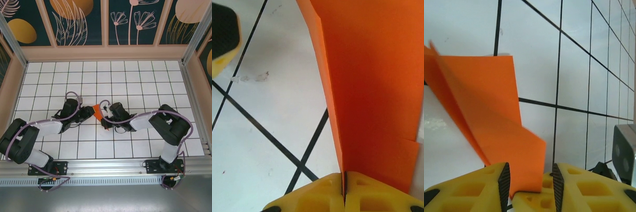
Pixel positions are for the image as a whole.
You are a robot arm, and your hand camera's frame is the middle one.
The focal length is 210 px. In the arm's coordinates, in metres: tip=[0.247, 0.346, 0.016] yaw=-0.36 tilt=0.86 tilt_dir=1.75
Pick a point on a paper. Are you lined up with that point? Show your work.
Paper: at (378, 58)
Going straight down, the gripper lands at: (351, 183)
Offset right in the image ≈ 0.019 m
Offset up in the image ≈ 0.058 m
Image right, in the arm's axes = (cos(yaw), sin(yaw)) = (cos(-0.36), sin(-0.36)) = (0.936, -0.352)
Image up, in the arm's axes = (-sin(yaw), cos(yaw)) = (0.352, 0.936)
Move = offset right × image right + offset up × image up = 0.019 × (0.936, -0.352) + 0.058 × (0.352, 0.936) = (0.038, 0.048) m
New position = tip + move = (0.247, 0.346) + (0.038, 0.048) = (0.285, 0.394) m
Length of the move = √(0.038² + 0.048²) = 0.061 m
Lined up (within 0.02 m)? 0.061 ≥ 0.02, so no
